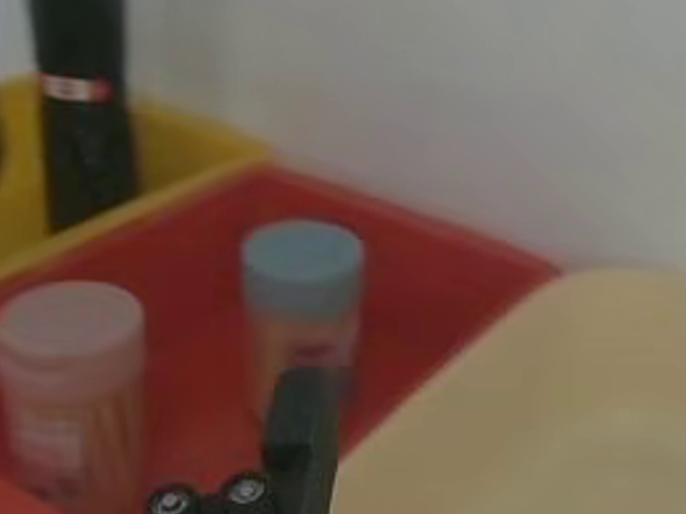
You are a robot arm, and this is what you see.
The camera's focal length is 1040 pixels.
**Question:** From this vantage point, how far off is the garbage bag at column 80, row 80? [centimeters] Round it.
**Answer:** 53 centimeters.

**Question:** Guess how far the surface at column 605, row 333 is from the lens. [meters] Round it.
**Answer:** 0.44 meters.

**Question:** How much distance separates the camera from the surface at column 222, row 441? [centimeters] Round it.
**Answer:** 45 centimeters.

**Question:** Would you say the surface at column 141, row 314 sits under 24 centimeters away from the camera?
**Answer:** No.

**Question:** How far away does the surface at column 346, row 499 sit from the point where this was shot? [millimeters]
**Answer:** 328 millimeters.

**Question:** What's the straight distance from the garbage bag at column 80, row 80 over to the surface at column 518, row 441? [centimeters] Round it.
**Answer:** 28 centimeters.

